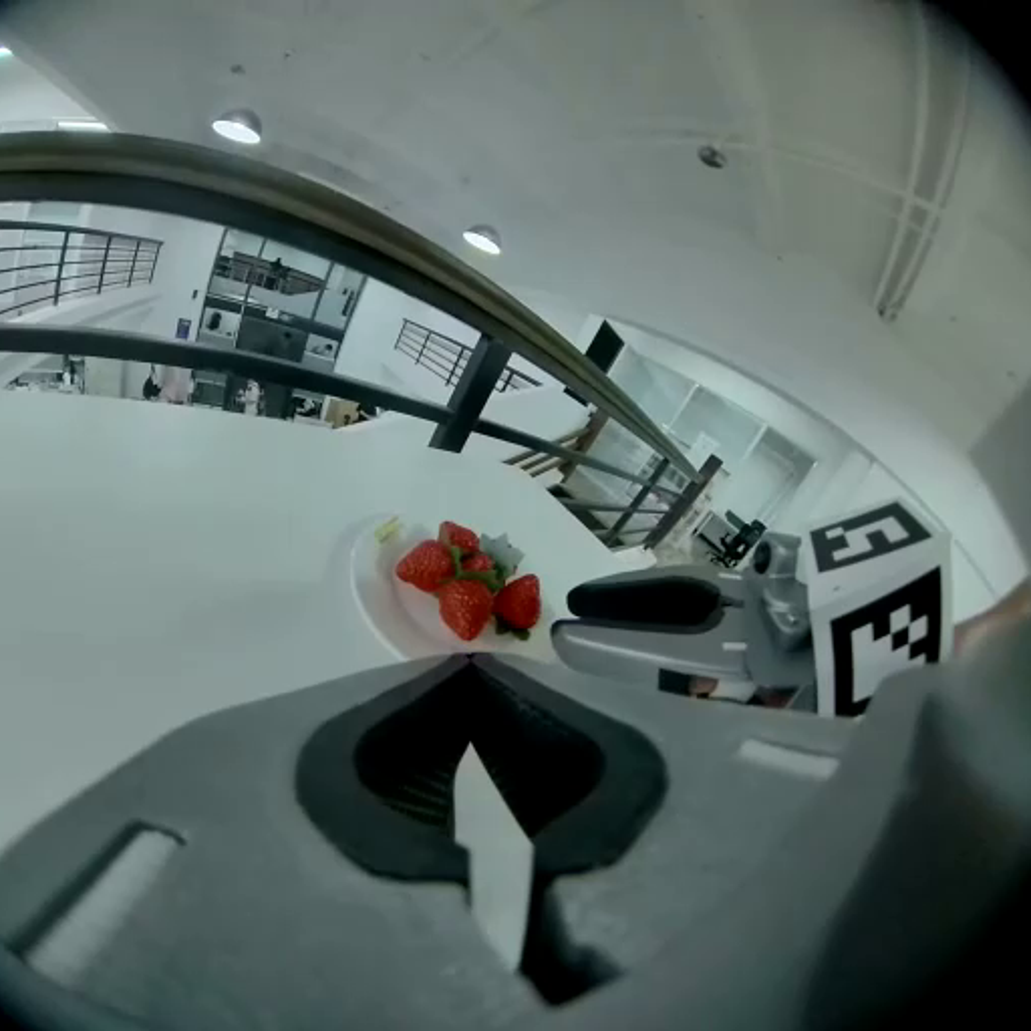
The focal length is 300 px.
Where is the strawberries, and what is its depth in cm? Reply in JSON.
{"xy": [470, 584], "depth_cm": 18.0}
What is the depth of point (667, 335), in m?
2.738
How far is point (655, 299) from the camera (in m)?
2.752
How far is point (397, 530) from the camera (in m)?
0.235
